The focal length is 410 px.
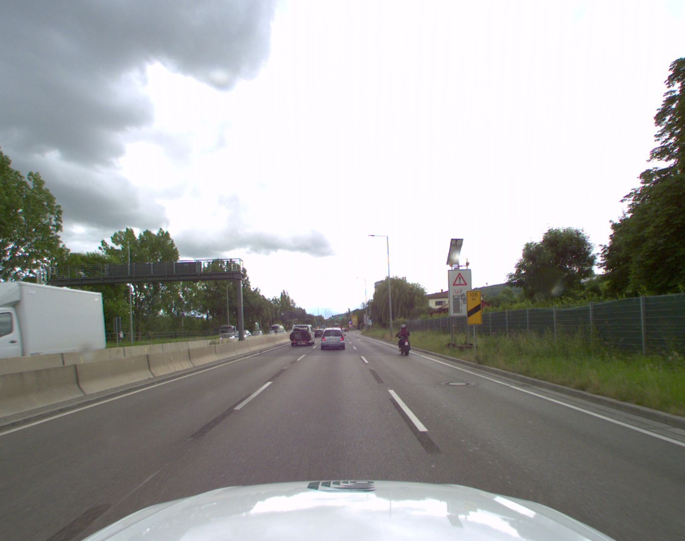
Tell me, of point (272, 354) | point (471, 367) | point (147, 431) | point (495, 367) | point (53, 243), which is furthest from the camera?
point (53, 243)

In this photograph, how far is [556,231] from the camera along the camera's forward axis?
32218 mm

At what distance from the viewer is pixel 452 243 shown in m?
22.6

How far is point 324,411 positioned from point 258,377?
6.18 metres

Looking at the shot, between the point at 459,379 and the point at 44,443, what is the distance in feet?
32.1

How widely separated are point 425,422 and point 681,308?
893cm

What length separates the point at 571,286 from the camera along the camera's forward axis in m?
29.9

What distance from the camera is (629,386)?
7739 mm

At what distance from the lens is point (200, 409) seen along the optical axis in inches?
299

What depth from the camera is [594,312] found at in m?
14.5

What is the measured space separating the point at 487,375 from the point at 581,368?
11.3 ft

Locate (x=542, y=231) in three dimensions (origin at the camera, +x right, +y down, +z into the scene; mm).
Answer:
(15979, -2902, 33644)

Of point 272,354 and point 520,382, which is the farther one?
point 272,354

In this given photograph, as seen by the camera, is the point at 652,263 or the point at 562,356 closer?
the point at 562,356

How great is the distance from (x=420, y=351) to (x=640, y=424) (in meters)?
19.1

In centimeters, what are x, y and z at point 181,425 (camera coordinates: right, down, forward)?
(-261, 248, 627)

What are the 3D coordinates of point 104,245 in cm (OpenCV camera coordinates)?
(-3511, -342, 6026)

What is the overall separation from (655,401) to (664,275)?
16206 mm

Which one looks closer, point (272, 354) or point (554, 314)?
point (554, 314)

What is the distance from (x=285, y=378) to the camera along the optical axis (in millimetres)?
12204

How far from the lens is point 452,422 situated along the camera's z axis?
6.24 m

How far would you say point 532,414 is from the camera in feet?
22.3

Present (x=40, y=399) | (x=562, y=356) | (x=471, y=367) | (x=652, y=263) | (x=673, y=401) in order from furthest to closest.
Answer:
(x=652, y=263), (x=471, y=367), (x=562, y=356), (x=40, y=399), (x=673, y=401)
